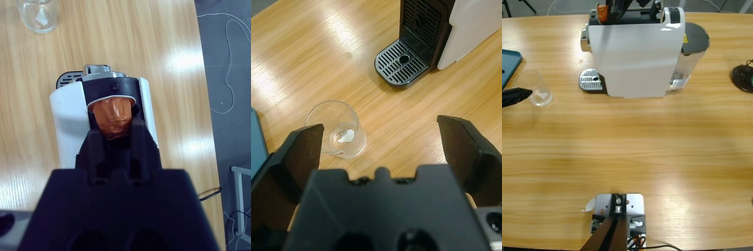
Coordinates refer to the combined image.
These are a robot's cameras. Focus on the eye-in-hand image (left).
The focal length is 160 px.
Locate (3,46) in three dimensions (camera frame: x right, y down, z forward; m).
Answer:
(-0.224, -0.146, 0.277)

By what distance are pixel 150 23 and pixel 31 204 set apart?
490 millimetres

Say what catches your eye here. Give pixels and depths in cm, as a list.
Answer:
- orange coffee capsule (112, 118): 10.9 cm

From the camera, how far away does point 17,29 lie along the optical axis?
0.287m

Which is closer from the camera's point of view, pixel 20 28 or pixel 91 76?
pixel 91 76

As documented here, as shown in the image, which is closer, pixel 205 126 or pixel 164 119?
pixel 164 119

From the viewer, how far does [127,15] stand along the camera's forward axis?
1.240 ft

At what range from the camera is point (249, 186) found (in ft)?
5.625

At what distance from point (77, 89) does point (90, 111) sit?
21 millimetres

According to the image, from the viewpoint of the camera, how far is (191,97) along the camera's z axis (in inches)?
17.60

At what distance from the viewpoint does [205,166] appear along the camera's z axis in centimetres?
45.7

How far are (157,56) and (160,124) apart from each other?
17.3 centimetres

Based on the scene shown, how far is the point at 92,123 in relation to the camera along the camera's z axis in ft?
0.404

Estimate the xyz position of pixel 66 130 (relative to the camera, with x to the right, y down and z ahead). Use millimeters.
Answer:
(-51, 4, 132)

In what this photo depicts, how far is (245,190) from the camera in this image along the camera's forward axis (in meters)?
1.689

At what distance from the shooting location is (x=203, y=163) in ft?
1.490

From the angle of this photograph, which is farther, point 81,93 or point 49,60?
point 49,60

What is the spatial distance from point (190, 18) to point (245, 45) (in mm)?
1818
